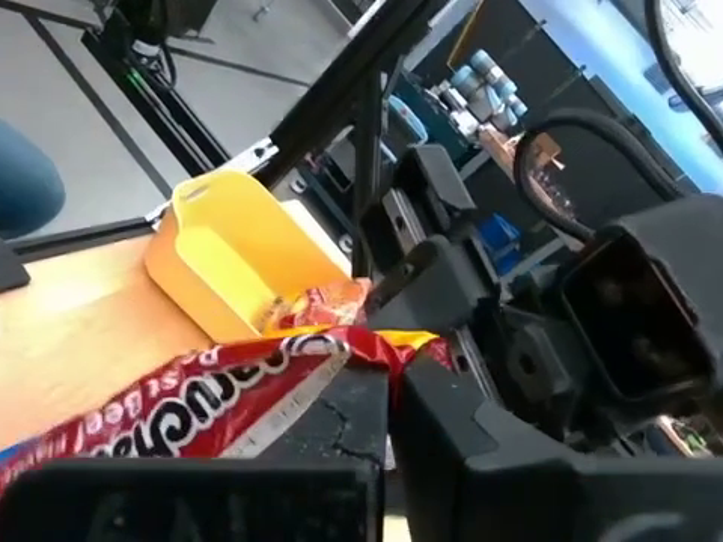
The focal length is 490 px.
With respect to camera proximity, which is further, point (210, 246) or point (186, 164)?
point (186, 164)

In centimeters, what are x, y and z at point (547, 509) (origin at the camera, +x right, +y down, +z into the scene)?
(1.5, 2.0, 4.0)

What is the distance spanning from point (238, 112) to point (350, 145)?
2.437 feet

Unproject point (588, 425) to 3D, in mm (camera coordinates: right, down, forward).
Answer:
(70, 48, 154)

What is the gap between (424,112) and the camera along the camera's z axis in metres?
2.384

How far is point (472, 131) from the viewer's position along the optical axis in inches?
95.85

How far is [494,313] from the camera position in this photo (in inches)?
6.53

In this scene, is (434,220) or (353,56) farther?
(353,56)

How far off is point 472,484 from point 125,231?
17.35 inches

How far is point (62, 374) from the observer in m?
0.304

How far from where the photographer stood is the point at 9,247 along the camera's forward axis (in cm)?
32.4

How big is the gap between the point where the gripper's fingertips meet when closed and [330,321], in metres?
0.287

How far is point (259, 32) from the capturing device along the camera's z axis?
4068 millimetres

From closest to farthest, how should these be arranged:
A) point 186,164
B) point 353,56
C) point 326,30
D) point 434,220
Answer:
point 434,220
point 353,56
point 186,164
point 326,30

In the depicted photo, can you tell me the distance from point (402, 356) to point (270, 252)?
1.388ft

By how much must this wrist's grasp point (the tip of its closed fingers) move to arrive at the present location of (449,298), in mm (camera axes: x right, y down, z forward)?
(24, -10, 50)

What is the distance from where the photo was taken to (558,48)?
3.593 m

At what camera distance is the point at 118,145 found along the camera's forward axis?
6.104ft

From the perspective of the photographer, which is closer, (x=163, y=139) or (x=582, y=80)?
(x=163, y=139)

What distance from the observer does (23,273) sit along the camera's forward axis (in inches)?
12.60

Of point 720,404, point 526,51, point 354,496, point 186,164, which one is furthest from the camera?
point 526,51

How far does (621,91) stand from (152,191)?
3703mm

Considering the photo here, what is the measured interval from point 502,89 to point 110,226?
2.279 metres

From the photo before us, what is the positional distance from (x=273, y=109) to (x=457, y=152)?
5.001ft

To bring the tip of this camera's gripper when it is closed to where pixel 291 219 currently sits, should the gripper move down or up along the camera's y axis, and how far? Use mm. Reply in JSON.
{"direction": "up", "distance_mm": 72}

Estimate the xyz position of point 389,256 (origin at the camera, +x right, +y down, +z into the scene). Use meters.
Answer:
(0.011, -0.006, 0.209)

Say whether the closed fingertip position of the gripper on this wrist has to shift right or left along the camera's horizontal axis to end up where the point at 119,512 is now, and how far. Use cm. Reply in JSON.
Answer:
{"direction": "left", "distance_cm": 2.2}
